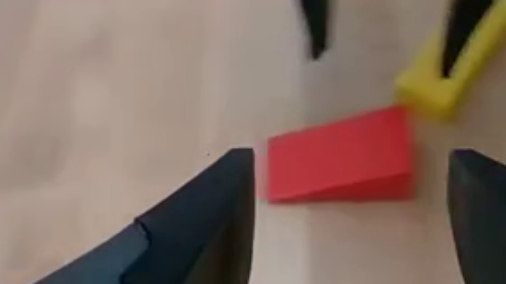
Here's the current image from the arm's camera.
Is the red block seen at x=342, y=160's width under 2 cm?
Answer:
No
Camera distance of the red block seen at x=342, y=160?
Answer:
22.9 cm
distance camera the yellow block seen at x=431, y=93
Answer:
24.5 cm
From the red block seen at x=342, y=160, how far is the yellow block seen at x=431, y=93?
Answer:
4.9 cm
